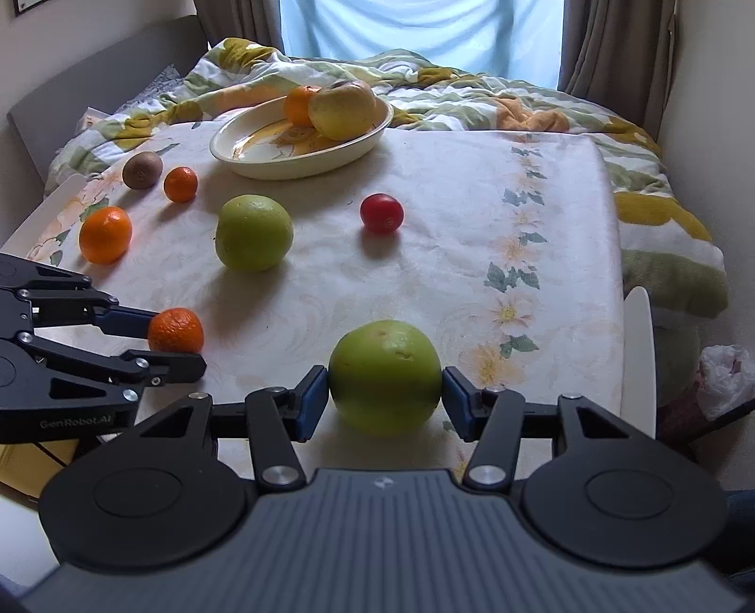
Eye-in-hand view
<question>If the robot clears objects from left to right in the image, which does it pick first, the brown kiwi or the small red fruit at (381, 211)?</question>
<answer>the brown kiwi</answer>
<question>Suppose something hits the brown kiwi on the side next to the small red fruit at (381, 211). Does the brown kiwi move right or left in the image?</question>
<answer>left</answer>
